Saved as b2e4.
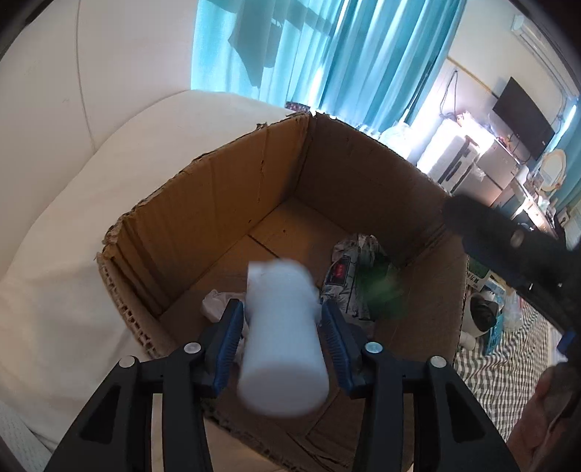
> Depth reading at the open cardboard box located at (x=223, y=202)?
212 millimeters or so.
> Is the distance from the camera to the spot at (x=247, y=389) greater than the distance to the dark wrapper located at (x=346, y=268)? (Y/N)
N
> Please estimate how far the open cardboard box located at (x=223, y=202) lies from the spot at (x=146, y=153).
About 276 millimeters.
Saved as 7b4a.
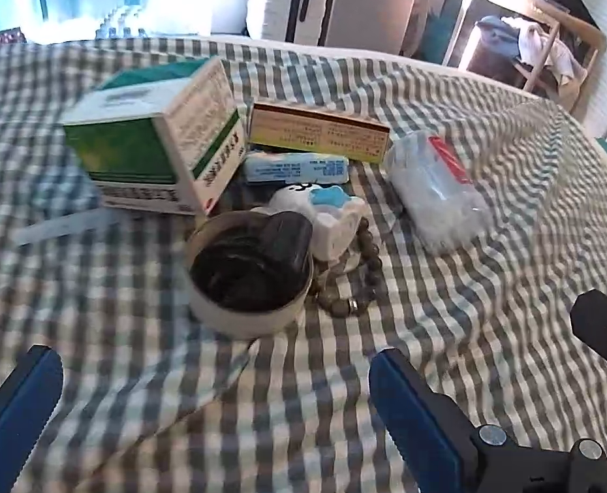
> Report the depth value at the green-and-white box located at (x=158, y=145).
That's 208 millimeters.
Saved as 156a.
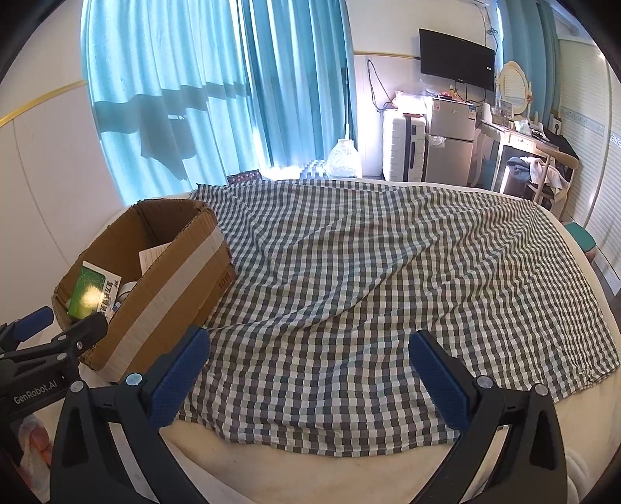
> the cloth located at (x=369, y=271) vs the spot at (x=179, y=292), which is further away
The farther one is the cloth located at (x=369, y=271).
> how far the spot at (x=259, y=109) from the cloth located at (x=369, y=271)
roughly 2100 millimeters
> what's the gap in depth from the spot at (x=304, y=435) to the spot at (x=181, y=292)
Something like 61 millimeters.
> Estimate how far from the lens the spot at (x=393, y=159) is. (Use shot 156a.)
Estimated at 1623 millimeters.
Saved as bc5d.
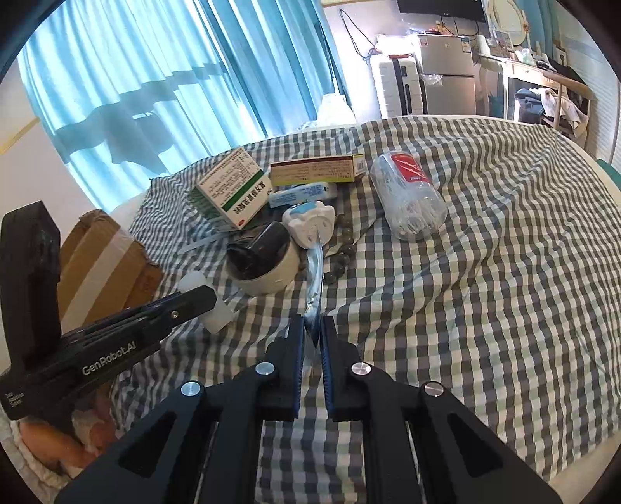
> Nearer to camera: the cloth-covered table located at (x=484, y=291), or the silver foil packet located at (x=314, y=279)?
The silver foil packet is the nearer one.
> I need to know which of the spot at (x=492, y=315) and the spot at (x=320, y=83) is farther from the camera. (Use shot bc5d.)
The spot at (x=320, y=83).
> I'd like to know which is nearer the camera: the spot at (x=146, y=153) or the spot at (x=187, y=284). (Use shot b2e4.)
The spot at (x=187, y=284) is nearer the lens.
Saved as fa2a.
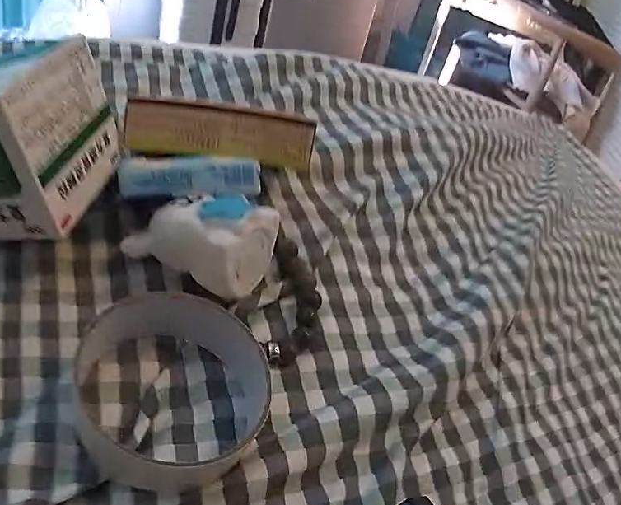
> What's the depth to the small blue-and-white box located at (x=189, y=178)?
Around 258 millimeters.
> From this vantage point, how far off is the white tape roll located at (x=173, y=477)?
Looks like 172 millimeters.
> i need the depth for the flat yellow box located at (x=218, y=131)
Close to 271 millimeters.
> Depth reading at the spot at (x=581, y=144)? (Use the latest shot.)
Looks like 634 millimeters.
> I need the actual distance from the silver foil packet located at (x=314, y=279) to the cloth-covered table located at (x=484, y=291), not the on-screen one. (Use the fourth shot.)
Roughly 163 millimeters.
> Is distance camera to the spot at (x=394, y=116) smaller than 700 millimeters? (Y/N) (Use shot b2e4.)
N
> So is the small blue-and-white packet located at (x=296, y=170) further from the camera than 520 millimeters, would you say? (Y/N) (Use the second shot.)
N
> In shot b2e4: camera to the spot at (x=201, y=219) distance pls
It's about 193 millimeters away.
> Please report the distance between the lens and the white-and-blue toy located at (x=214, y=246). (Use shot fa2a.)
It's about 227 millimeters away.
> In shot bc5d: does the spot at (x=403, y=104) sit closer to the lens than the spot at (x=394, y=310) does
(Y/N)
N
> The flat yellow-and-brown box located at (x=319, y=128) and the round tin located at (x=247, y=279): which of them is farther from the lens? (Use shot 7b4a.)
The flat yellow-and-brown box is the farther one.
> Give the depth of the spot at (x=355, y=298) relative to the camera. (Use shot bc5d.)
Roughly 221 millimeters.
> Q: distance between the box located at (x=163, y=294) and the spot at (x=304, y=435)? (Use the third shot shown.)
I'd say 234 millimeters.
